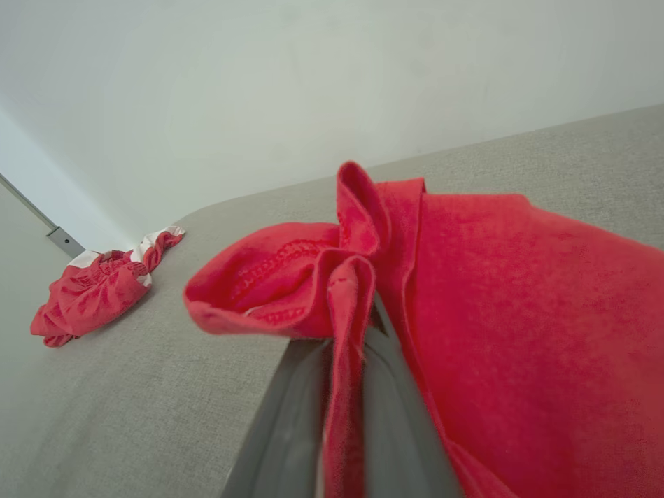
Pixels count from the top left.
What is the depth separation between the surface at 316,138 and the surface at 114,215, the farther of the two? Around 45.4 centimetres
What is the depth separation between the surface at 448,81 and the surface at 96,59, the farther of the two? Around 23.1 centimetres
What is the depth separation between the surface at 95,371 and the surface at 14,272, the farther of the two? Around 63.3 centimetres
